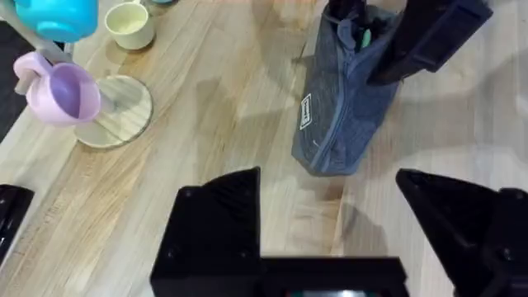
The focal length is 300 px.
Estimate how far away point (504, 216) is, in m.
0.14
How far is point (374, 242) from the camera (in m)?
0.32
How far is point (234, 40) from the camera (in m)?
0.42
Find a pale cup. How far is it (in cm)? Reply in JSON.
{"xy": [130, 24], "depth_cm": 40.7}
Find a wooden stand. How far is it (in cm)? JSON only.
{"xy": [126, 120], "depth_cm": 36.3}
